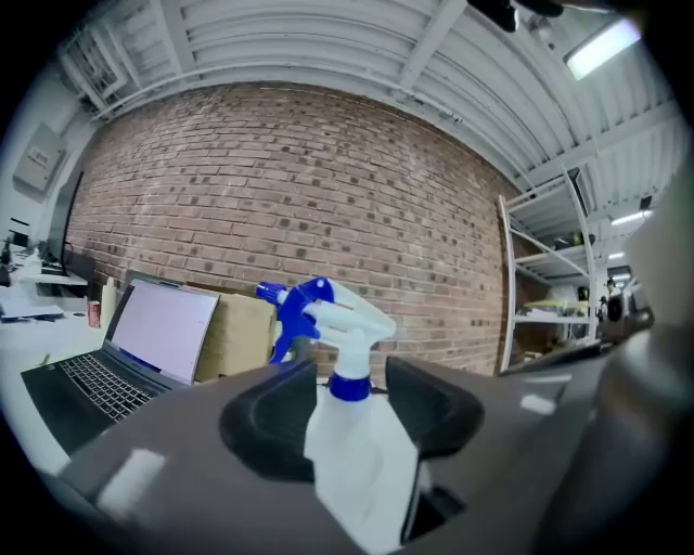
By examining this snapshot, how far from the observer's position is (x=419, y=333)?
727 mm

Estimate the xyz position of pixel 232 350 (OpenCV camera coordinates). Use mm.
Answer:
(-284, 180, 332)

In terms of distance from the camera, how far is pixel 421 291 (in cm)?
75.3

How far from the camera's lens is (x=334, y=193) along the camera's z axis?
0.694 m

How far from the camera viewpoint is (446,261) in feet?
2.677

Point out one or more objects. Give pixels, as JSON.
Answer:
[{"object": "bottle", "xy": [352, 434]}]

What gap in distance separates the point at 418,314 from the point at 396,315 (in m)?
0.121

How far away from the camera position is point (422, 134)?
918mm

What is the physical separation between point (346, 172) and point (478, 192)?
108.9 cm

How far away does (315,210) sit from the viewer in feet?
2.179

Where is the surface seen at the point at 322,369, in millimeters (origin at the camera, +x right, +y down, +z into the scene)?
(-104, 368, 601)

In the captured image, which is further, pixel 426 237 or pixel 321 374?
pixel 426 237

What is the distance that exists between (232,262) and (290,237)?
250 mm

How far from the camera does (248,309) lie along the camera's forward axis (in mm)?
376

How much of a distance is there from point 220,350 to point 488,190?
1.941 meters

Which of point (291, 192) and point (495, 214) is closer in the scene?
point (291, 192)

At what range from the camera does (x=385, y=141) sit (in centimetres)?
81.2
